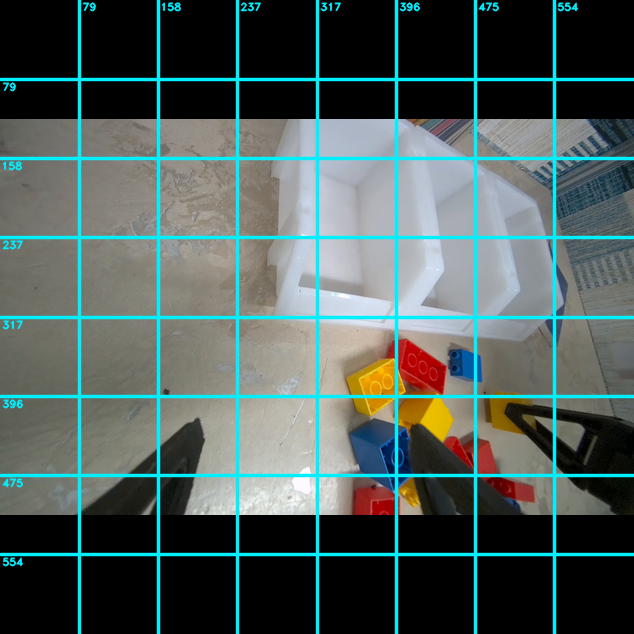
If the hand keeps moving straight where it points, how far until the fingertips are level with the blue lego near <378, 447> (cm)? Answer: 4.7
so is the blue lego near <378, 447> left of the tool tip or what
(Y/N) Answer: N
